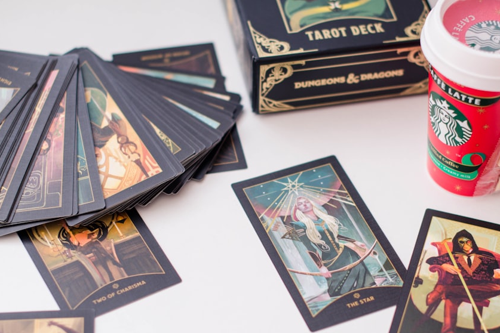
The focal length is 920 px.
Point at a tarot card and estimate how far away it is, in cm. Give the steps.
Pixel: (322, 242)
Edge pixels: (271, 173), (374, 310)
Size in the image = √((374 - 271)² + (310 - 173)²) = 171 px
True size ≈ 11.0 cm
Distance from the camera = focal length · true size / size in the image = 920 · 11.0 / 171 = 59.2 cm
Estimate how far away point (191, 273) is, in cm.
57.8
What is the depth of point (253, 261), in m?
0.583
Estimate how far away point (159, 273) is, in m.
0.576
